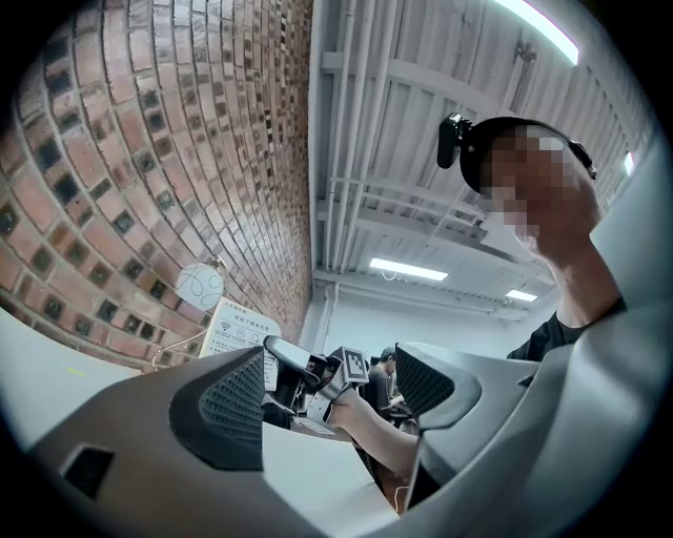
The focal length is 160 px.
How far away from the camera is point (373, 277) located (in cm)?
319.8

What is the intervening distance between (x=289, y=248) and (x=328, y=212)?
0.740 metres

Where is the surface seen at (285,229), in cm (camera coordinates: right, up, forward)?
(-35.5, 27.7, 117.3)

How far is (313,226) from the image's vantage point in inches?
78.83

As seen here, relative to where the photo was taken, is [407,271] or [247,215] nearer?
[247,215]

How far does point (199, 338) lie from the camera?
18.96 inches

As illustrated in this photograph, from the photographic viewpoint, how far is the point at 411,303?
3.144 metres

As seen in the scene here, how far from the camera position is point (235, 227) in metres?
0.609

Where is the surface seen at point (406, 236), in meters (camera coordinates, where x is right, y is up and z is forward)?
(1.053, 0.409, 2.113)

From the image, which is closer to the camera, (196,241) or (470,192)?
(196,241)

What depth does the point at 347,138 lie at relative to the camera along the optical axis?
117.9cm

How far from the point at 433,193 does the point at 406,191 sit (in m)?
0.392

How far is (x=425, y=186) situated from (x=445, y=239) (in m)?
0.863

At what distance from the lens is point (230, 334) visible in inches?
7.89

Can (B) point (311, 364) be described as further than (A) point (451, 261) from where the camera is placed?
No

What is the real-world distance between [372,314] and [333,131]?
10.126 ft

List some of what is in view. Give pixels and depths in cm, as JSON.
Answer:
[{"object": "card stand", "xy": [240, 329], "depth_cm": 21.4}]

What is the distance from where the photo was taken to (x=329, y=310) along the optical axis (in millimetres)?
3027
